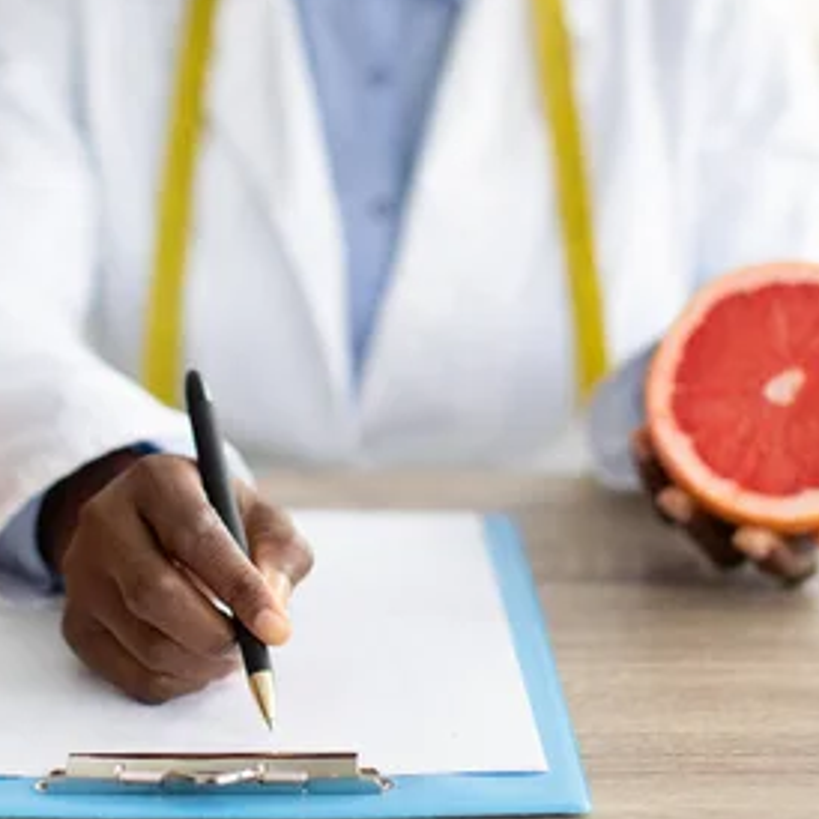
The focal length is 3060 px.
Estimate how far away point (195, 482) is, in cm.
100.2
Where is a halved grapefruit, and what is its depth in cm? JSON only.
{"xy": [790, 396], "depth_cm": 114.4}
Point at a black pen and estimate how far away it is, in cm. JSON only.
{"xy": [234, 524], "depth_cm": 99.1}
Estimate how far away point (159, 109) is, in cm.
151.6
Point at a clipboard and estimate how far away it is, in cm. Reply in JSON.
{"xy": [270, 772], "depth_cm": 91.2}
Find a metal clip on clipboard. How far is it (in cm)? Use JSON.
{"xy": [216, 775], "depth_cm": 91.1}
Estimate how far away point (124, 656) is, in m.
0.988
